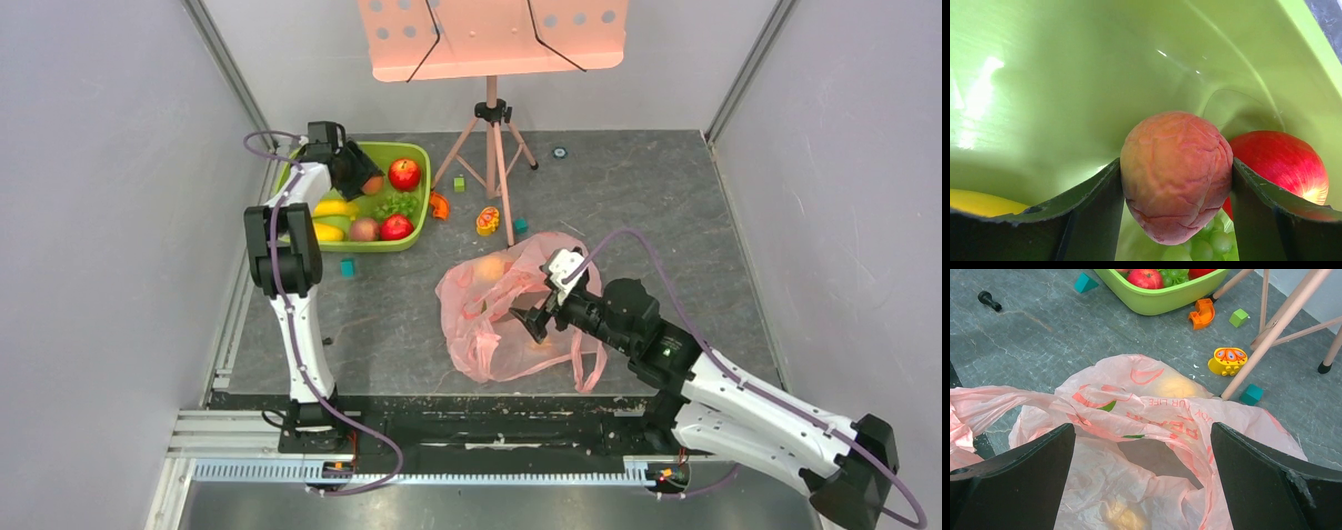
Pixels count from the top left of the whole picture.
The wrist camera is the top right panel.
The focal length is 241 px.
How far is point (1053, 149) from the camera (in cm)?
13.6
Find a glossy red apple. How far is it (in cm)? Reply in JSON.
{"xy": [1286, 163], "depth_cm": 15.0}
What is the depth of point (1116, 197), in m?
0.12
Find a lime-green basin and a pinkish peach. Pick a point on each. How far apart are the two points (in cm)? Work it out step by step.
Lime-green basin: pixel (1053, 82), depth ~ 12.5 cm
Pinkish peach: pixel (1175, 166), depth ~ 11.0 cm
Difference across the image ~ 7.6 cm
Depth difference = 12.5 - 11.0 = 1.5 cm
Total distance = sqrt(difference across the image**2 + depth difference**2) = sqrt(7.6**2 + 1.5**2) = 7.7 cm
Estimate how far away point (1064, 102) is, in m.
0.13
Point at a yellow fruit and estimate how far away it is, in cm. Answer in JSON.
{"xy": [976, 203], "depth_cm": 11.7}
